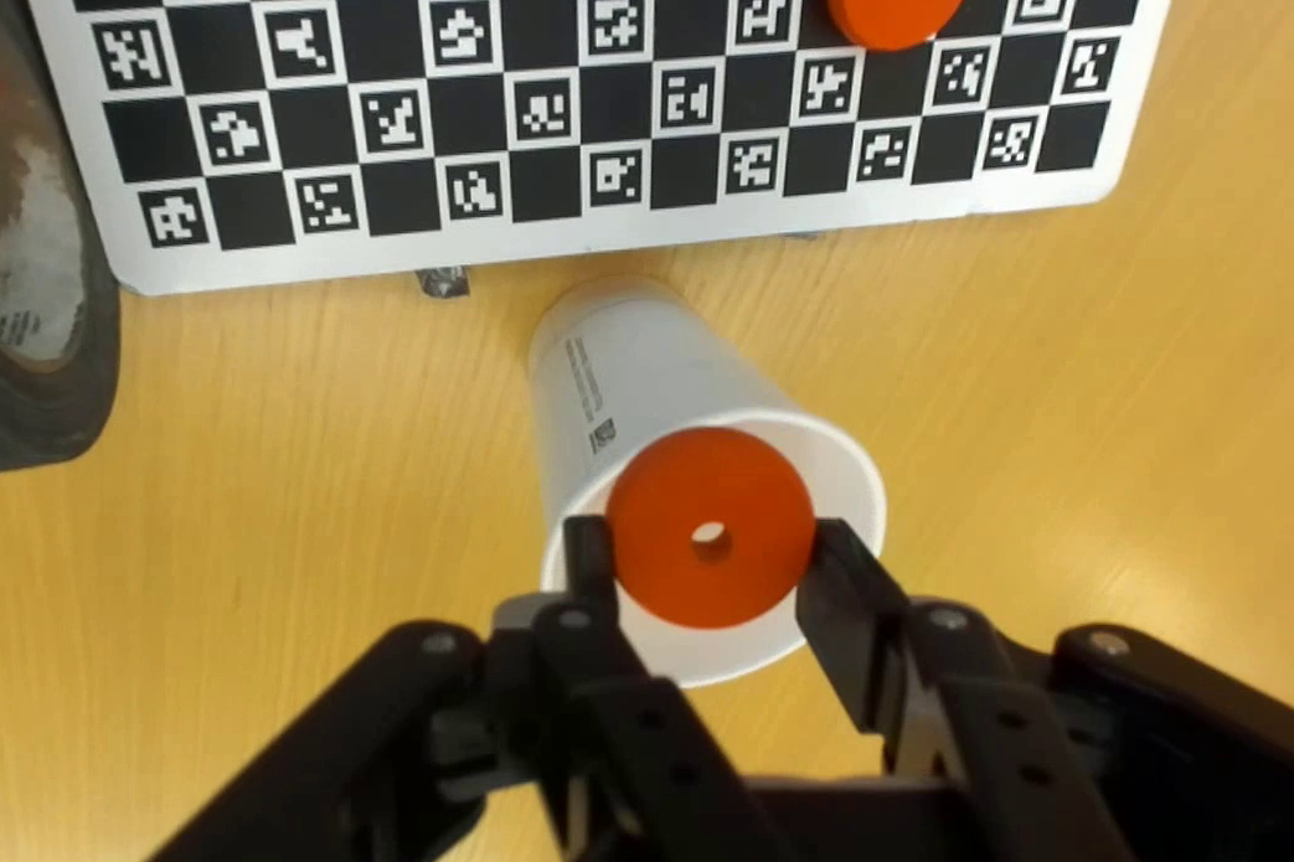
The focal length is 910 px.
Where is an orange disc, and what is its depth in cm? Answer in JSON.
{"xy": [711, 471], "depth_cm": 16.6}
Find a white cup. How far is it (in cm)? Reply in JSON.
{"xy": [614, 371], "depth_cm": 23.5}
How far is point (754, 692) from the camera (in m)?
0.436
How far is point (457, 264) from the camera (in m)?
0.260
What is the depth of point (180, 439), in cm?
29.9
